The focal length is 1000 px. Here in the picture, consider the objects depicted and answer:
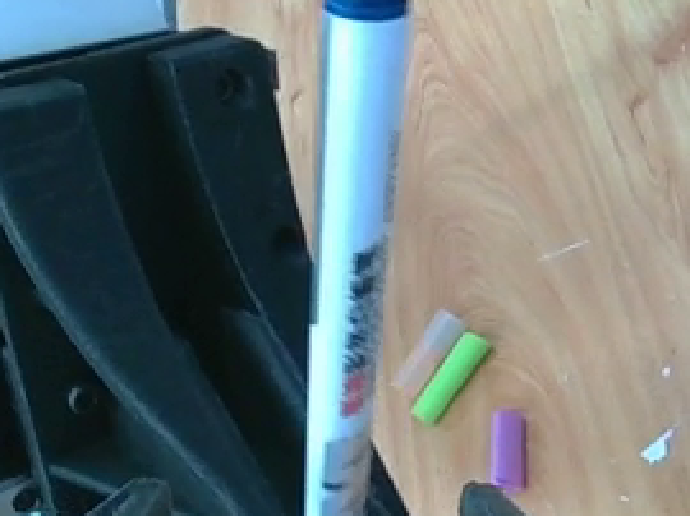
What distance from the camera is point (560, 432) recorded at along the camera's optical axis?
1.210 feet

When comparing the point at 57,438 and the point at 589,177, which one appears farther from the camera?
the point at 589,177

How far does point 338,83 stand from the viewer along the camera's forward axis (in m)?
0.125

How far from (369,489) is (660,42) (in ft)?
0.970

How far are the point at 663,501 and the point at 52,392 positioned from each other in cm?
22.2

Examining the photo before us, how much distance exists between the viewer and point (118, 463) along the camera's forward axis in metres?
0.200

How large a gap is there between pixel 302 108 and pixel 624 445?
275 mm

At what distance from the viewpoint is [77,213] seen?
17.9 centimetres

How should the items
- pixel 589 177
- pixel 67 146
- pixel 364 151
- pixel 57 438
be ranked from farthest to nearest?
pixel 589 177, pixel 57 438, pixel 67 146, pixel 364 151

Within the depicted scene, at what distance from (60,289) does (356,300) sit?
0.062m

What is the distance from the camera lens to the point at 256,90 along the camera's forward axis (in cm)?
19.9

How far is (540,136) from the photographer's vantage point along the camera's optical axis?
433 millimetres

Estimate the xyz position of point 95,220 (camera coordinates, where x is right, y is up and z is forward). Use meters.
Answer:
(-0.044, 0.006, 0.180)

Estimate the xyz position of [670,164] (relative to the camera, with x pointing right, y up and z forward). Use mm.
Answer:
(125, 35, 385)

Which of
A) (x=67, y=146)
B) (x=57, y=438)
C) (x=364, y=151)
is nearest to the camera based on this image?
(x=364, y=151)

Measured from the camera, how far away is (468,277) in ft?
1.402

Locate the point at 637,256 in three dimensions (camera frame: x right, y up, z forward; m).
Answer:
(0.111, 0.000, 0.379)

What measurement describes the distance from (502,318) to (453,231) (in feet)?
0.177

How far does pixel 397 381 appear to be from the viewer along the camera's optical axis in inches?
16.83

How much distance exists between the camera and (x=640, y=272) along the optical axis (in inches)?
14.78

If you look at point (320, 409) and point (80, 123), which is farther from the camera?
point (80, 123)

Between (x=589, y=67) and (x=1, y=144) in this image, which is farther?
(x=589, y=67)

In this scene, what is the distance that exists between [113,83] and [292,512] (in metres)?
0.087
